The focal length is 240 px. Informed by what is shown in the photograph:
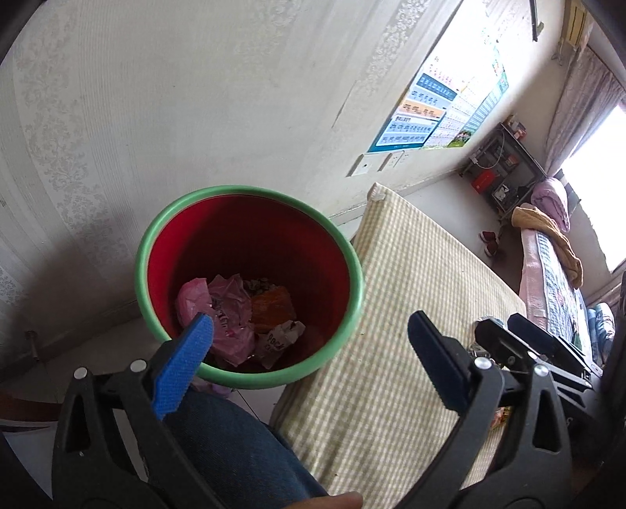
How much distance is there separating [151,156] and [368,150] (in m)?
0.554

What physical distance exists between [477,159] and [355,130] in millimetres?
2090

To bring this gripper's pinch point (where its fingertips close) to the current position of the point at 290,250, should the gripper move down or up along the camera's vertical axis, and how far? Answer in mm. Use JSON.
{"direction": "up", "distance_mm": 27}

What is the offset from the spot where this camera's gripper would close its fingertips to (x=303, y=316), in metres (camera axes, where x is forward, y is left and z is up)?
(0.254, 0.012, -0.082)

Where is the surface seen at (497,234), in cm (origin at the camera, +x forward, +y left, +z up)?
(168.8, -167.6, 9.6)

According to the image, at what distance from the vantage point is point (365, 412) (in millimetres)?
218

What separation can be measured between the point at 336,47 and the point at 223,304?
43.6cm

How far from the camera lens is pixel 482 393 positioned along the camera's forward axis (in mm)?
48

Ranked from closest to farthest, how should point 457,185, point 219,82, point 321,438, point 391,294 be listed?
point 321,438
point 219,82
point 391,294
point 457,185

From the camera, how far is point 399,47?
12.96 inches

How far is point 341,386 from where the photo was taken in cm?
23.2

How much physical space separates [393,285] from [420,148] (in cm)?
77.1

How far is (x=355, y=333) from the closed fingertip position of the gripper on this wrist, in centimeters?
16.7

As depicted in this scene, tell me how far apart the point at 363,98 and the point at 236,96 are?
27.8 centimetres

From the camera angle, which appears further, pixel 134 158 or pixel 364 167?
pixel 364 167

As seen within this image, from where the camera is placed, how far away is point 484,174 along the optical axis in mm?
1882

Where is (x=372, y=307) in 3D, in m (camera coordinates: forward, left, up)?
(0.301, -0.080, -0.081)

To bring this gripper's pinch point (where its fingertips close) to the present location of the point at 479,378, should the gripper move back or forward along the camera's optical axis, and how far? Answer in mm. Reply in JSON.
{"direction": "back", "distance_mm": 74}

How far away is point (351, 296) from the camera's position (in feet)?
0.806

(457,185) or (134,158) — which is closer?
(134,158)

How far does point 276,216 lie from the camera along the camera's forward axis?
33.4 centimetres

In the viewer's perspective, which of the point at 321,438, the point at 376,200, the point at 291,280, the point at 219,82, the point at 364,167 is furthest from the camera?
the point at 364,167

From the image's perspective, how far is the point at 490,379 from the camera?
53 mm

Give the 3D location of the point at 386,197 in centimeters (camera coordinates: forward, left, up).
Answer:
(44.6, -14.6, 9.4)

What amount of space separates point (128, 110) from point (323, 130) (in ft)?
1.200

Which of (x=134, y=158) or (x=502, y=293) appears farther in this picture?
(x=502, y=293)

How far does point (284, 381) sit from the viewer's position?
0.184m
